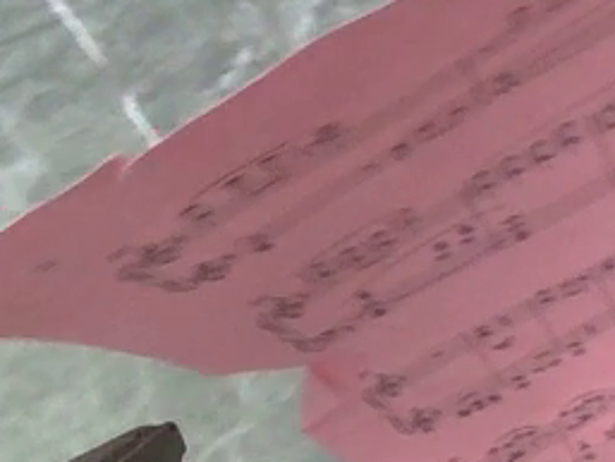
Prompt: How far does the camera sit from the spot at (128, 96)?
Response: Around 363 mm.

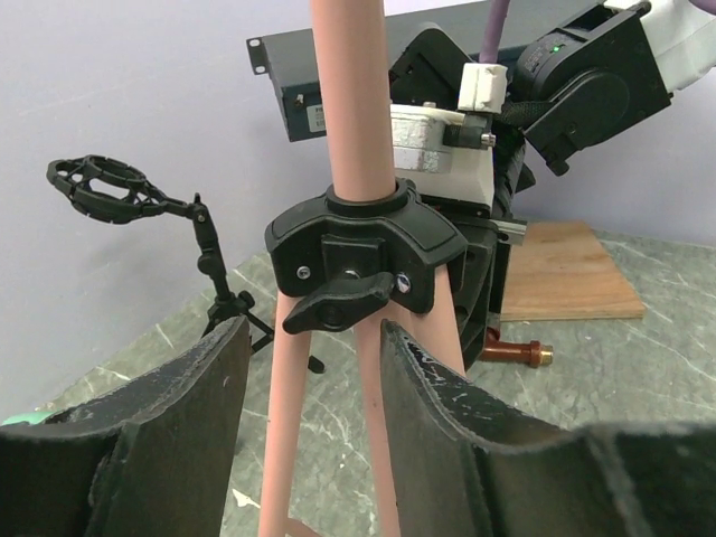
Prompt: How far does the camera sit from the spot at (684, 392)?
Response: Around 472 mm.

